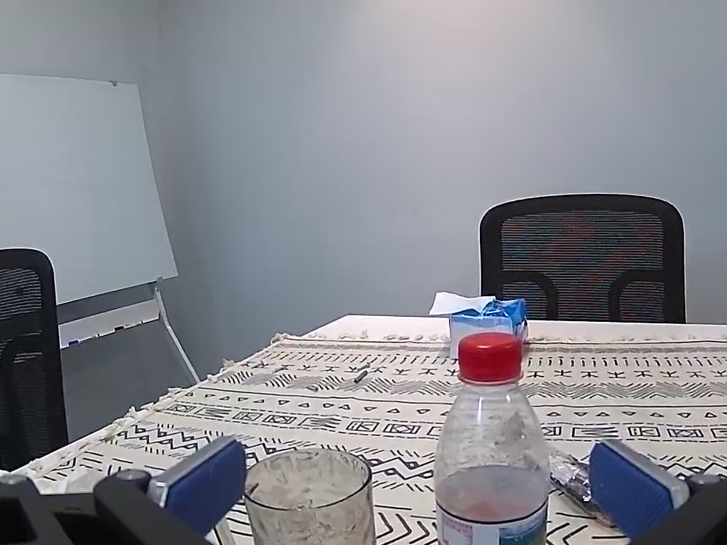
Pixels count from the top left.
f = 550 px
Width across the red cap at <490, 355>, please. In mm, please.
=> 31 mm
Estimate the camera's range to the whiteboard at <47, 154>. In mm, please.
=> 1576 mm
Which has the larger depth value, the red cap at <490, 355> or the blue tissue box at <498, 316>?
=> The blue tissue box
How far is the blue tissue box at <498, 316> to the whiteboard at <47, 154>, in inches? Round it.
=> 69 in
